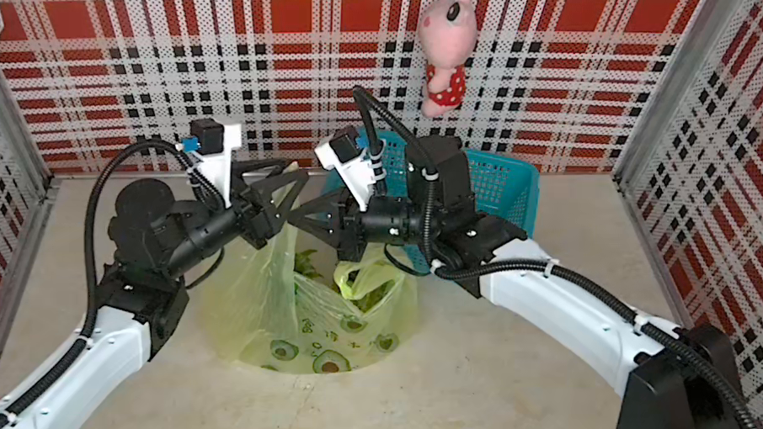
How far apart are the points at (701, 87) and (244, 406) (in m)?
0.923
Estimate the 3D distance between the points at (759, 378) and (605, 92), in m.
0.538
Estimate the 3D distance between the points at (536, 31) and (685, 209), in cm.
41.5
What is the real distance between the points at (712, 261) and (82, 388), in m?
0.998
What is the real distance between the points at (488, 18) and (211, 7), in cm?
45.5
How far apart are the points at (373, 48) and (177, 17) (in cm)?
33.5
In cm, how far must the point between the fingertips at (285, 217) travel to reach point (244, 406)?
32.7
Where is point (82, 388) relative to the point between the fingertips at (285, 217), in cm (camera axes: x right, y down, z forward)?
-15.9, 15.0, -26.3
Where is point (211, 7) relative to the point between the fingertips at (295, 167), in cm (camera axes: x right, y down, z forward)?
-14.1, -29.0, 26.7
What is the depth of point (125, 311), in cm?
59.6
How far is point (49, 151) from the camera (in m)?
1.238
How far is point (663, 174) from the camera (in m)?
1.160
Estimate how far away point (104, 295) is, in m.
0.615
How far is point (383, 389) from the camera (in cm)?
95.3
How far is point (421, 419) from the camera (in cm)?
91.7
